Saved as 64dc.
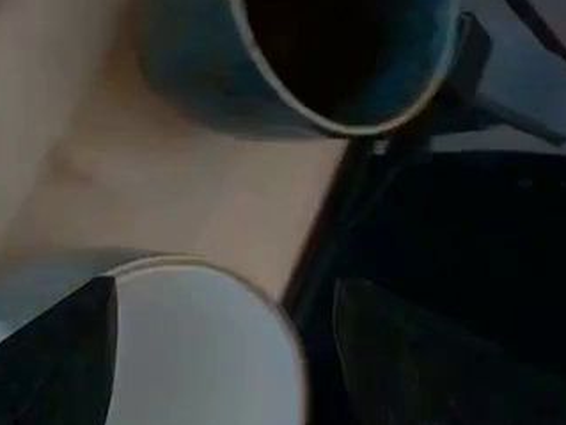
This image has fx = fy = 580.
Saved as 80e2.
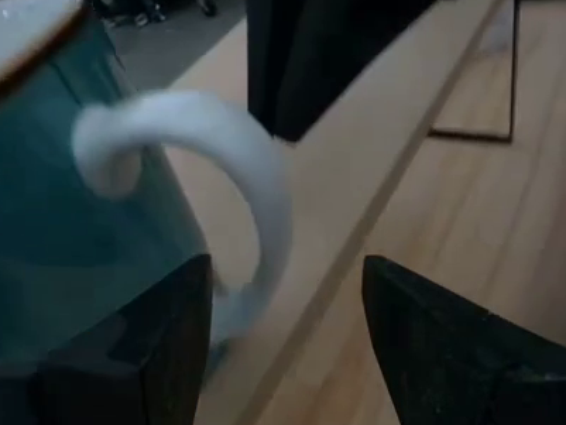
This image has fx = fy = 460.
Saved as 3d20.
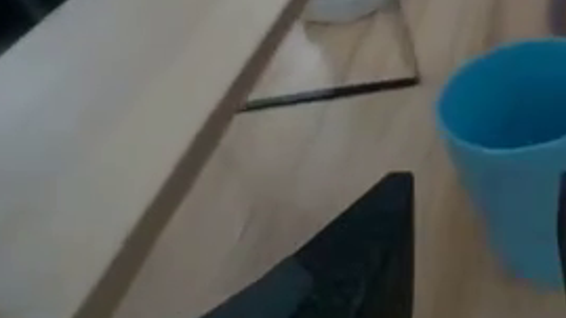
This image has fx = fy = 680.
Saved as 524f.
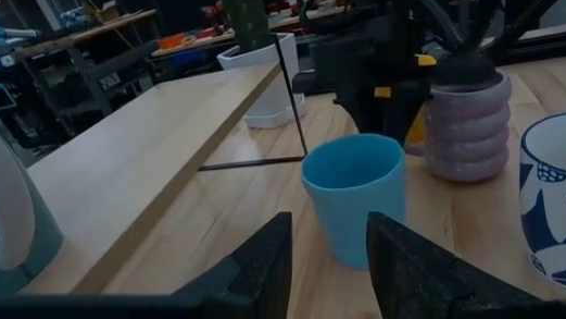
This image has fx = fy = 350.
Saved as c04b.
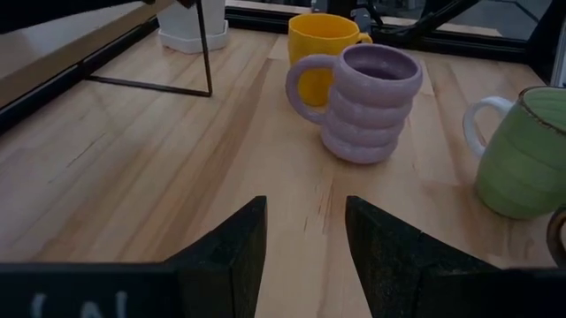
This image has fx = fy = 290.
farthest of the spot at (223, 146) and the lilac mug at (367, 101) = spot at (223, 146)
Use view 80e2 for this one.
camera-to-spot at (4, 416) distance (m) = 0.034
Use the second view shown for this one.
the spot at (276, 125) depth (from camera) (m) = 0.157
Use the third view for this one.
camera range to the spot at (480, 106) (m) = 0.333
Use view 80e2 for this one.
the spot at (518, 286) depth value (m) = 0.306
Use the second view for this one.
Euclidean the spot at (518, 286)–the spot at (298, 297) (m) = 0.200
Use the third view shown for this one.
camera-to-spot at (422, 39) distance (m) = 0.563
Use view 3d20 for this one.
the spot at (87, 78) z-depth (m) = 0.368
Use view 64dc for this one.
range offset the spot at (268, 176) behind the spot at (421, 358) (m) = 0.244
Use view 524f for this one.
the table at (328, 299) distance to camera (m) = 0.297
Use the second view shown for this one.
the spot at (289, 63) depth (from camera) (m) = 0.154
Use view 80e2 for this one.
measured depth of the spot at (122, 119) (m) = 0.095
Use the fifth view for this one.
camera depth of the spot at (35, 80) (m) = 0.162
